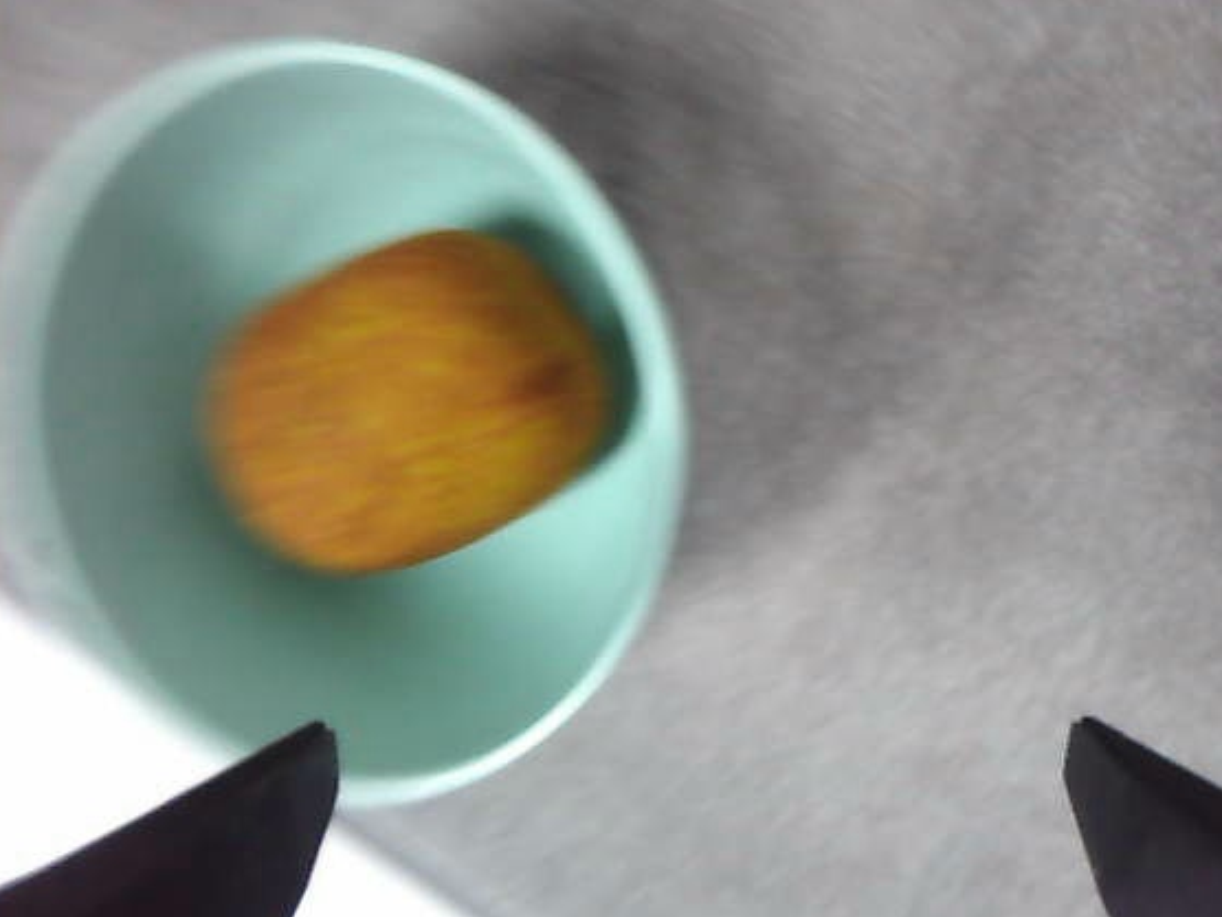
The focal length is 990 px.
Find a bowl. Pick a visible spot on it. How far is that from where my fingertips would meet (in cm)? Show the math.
Where the fingertips would meet: at (709, 752), depth ≈ 12.3 cm
Bowl: at (260, 163), depth ≈ 17.4 cm
Forward = object depth − fingertip depth = 17.4 − 12.3 = 5.1 cm
Right of the fingertips ≈ -7.8 cm
Down from the fingertips ≈ -9.1 cm
Distance = √(forward² + right² + down²) = √(5.1² + (-7.8)² + (-9.1)²) = 13.0 cm
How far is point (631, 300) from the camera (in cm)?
15.8
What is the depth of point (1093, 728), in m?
0.117
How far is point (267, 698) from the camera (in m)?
0.181
